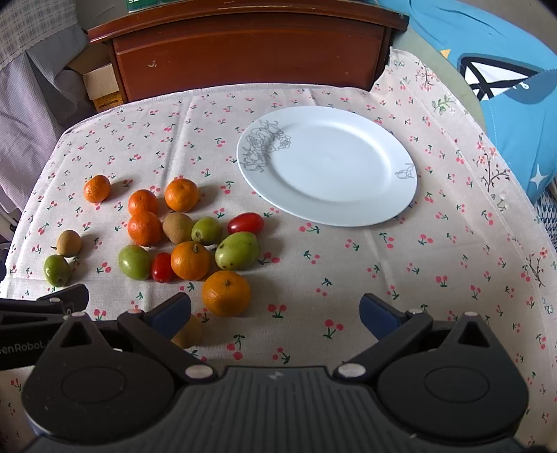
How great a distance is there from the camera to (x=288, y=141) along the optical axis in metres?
0.295

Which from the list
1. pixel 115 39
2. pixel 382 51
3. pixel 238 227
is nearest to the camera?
pixel 238 227

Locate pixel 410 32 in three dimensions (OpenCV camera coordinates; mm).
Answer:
(211, -315, 267)

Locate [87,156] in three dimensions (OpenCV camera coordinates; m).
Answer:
(-0.272, -0.113, 0.290)

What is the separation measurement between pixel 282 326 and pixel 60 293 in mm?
155

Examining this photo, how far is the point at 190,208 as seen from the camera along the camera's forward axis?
0.234 m

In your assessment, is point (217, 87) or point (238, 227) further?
point (217, 87)

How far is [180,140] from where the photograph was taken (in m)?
0.299

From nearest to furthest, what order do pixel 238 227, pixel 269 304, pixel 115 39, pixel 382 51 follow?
pixel 269 304, pixel 238 227, pixel 115 39, pixel 382 51

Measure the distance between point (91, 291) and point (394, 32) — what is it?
0.546 metres

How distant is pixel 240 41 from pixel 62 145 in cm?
33.7

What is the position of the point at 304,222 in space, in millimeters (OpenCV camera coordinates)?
(27, -11, 235)

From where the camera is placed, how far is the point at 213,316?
184 mm

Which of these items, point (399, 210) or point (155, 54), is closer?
point (399, 210)

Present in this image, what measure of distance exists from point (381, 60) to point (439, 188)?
0.822 feet

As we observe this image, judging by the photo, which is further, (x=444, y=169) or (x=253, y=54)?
(x=253, y=54)

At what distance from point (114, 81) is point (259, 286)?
1.764 ft

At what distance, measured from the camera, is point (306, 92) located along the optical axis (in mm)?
370

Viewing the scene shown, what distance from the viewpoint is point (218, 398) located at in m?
0.047

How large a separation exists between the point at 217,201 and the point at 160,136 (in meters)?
0.154

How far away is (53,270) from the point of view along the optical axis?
17.1 cm

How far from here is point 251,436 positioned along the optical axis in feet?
0.122

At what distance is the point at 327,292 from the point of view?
0.644ft
